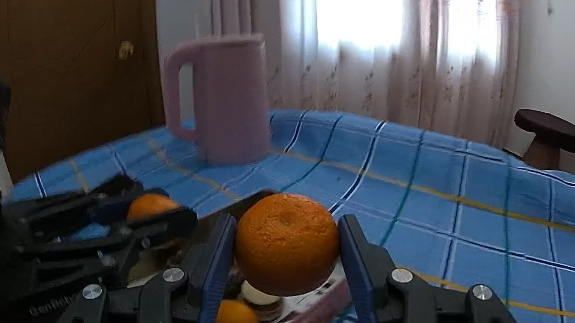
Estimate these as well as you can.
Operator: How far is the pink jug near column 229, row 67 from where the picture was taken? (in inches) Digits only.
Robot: 16.8
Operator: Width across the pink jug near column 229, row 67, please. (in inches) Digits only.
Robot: 6.8
